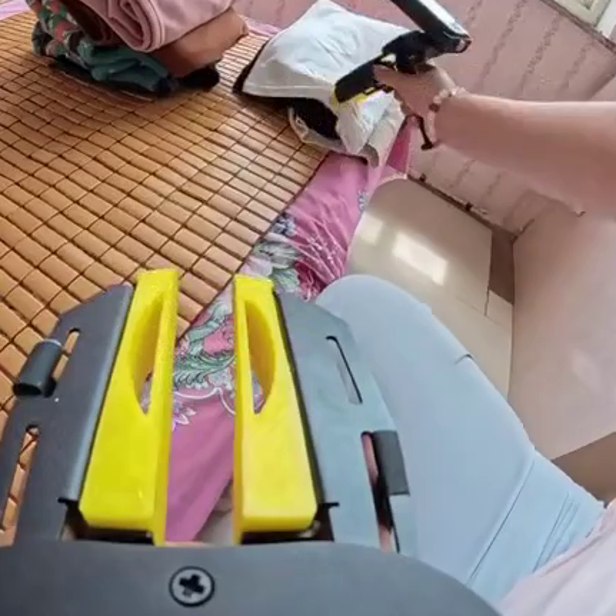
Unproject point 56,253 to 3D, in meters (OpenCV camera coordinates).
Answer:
(-0.274, -0.057, 0.381)

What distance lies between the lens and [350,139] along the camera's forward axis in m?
0.643

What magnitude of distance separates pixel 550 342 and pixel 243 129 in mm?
1248

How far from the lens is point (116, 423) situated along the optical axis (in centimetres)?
7.0

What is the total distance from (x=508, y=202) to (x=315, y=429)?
201.9 cm

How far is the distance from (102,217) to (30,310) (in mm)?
151

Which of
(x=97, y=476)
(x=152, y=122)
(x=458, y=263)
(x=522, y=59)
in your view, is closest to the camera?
(x=97, y=476)

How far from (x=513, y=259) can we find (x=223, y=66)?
5.374ft

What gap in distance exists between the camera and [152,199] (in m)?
0.471

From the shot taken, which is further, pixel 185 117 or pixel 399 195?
pixel 399 195

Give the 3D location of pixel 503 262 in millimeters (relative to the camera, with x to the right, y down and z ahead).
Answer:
(923, -192, 1809)

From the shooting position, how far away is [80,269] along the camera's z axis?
38.3 cm

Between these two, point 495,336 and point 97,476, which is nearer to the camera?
point 97,476

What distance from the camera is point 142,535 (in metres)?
0.059

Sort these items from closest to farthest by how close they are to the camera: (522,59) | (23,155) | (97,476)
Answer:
(97,476), (23,155), (522,59)

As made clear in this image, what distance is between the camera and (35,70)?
21.41 inches

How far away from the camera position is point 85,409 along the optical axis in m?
0.070

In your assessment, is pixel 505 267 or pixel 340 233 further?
pixel 505 267

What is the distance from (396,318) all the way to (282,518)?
36.3 cm

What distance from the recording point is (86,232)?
1.348ft

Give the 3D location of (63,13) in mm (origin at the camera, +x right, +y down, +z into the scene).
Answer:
(-386, -499, 475)

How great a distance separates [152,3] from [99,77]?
0.179 m

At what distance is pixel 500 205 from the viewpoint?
5.952 ft
